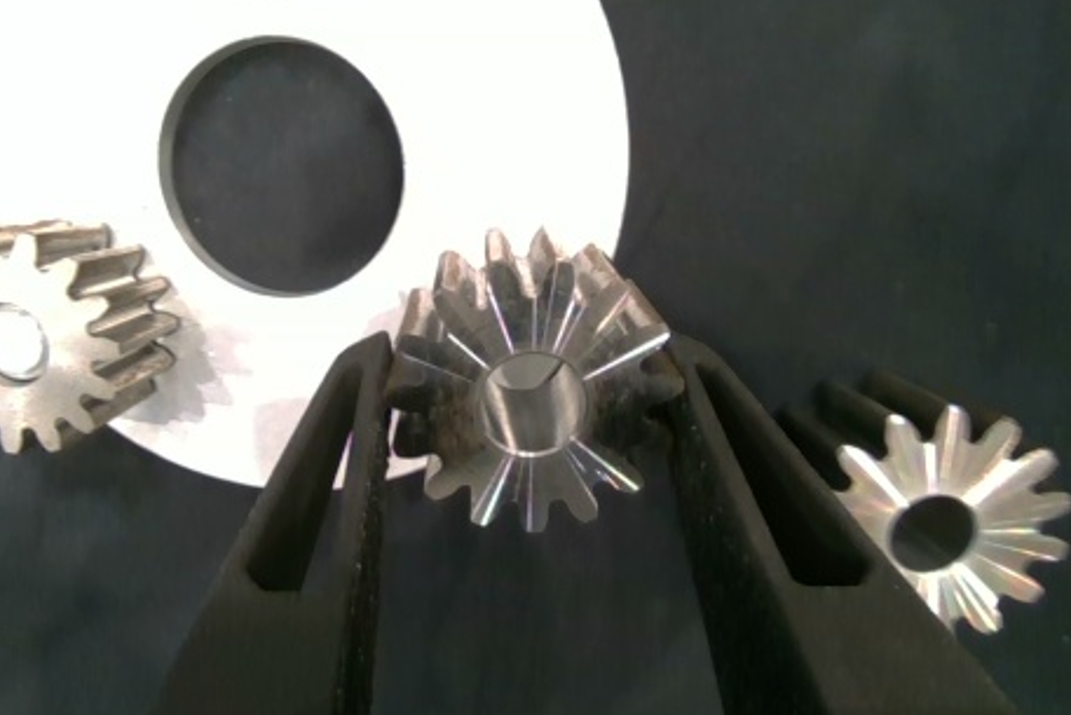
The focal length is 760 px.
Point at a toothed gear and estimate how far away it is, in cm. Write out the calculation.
Position in the image: (43, 273)
Endpoints: (27, 227), (48, 448)
Apparent size = sqrt((48 - 27)^2 + (448 - 227)^2) = 222 px
Real size ≈ 4.1 cm
Depth = focal length * real size / apparent size = 760 * 4.1 / 222 = 14.0 cm
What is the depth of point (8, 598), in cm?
19.3
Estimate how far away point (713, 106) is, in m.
0.150
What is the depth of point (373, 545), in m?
0.094
